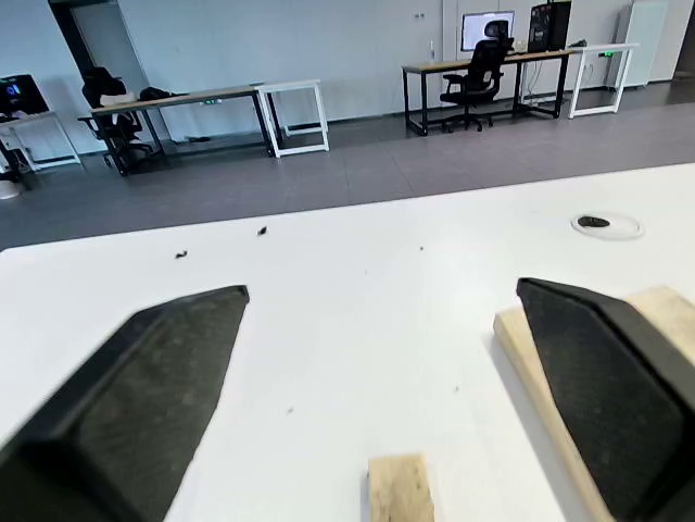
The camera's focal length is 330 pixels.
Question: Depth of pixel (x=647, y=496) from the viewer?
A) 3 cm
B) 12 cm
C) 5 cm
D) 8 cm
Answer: C

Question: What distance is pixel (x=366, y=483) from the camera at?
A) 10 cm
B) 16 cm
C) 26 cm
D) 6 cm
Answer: B

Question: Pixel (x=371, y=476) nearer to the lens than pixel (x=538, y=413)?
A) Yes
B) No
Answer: A

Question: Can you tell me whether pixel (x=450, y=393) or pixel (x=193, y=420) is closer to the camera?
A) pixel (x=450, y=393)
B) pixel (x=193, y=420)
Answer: B

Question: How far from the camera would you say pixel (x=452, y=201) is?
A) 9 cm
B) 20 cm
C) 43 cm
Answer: C

